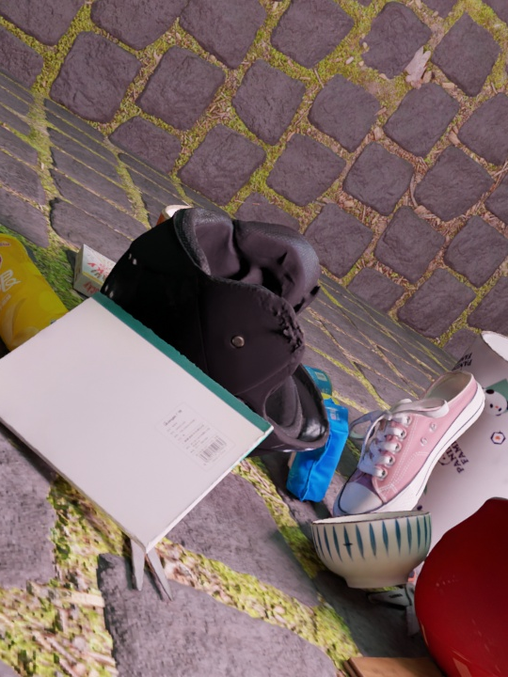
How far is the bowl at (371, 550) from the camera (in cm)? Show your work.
Edge pixels: (314, 547), (431, 534)
Actual span ≈ 11.4 cm
Span in the image = √((431 - 314)² + (547 - 534)²) = 118 px
Focal length ≈ 860 px
Depth = focal length · actual span / span in the image = 860 · 11.4 / 118 = 83.1 cm
